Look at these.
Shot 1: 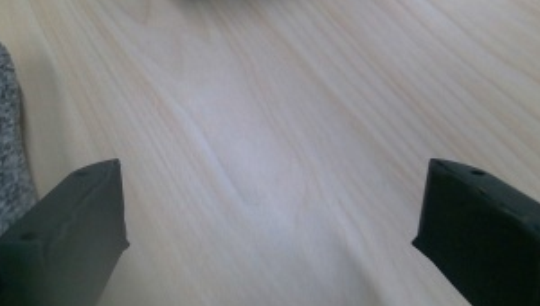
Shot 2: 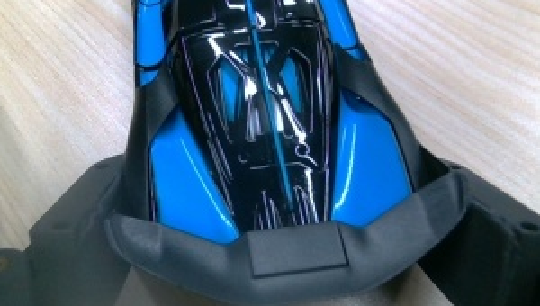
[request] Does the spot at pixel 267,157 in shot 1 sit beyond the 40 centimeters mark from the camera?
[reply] No.
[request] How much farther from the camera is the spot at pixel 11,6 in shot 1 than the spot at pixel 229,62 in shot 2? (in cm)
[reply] 11.5 centimeters.
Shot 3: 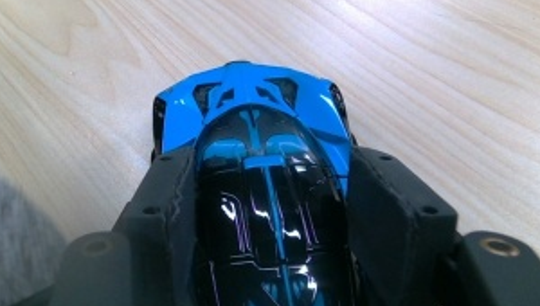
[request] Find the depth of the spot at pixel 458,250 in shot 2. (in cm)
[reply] About 7.7 centimeters.
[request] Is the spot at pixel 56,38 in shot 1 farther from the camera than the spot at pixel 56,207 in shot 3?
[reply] Yes.
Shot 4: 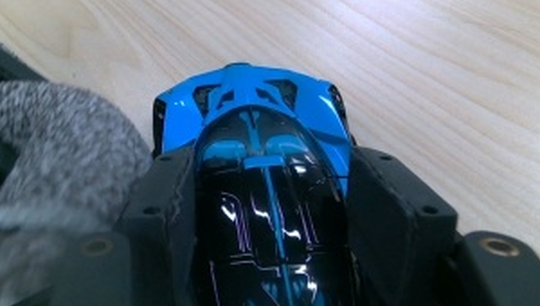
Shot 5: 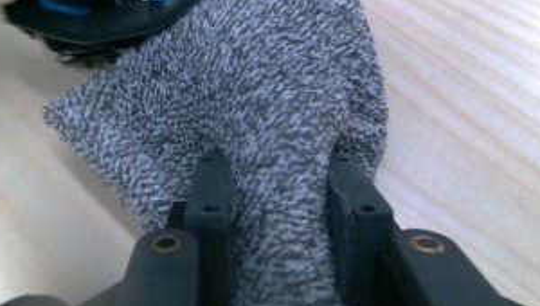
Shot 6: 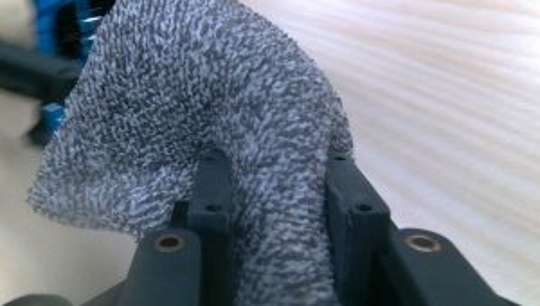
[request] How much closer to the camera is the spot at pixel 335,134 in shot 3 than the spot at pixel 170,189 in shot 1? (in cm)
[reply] 3.6 centimeters.
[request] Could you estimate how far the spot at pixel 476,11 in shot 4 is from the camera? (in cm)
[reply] About 21.5 centimeters.
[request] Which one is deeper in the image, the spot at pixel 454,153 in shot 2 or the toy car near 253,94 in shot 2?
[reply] The spot at pixel 454,153 in shot 2.
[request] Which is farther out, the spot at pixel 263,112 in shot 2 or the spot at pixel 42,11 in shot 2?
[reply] The spot at pixel 42,11 in shot 2.
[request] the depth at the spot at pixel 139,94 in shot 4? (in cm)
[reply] About 16.8 centimeters.
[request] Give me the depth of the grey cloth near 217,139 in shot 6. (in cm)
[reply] About 8.4 centimeters.
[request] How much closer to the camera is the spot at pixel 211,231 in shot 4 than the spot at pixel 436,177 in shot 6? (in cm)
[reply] 7.9 centimeters.
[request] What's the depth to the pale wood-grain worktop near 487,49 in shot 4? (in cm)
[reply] About 19.7 centimeters.
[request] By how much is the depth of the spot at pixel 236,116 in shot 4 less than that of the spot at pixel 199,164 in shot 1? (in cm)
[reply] 3.7 centimeters.
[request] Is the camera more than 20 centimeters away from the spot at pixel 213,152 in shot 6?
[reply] No.
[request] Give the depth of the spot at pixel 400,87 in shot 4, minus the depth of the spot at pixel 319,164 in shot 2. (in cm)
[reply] 9.6 centimeters.
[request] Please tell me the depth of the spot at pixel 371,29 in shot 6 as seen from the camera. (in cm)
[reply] About 20.3 centimeters.
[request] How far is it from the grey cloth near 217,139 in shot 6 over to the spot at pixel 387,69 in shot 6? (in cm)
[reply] About 13.1 centimeters.
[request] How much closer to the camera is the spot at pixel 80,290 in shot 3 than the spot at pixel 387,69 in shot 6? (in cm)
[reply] 13.8 centimeters.
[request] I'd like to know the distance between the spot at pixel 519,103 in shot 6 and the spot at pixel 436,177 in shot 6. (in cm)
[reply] About 5.2 centimeters.
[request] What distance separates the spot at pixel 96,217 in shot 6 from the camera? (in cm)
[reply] About 9.1 centimeters.
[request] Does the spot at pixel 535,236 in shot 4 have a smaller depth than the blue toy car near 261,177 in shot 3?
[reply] No.
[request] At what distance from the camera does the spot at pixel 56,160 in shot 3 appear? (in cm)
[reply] About 14.5 centimeters.
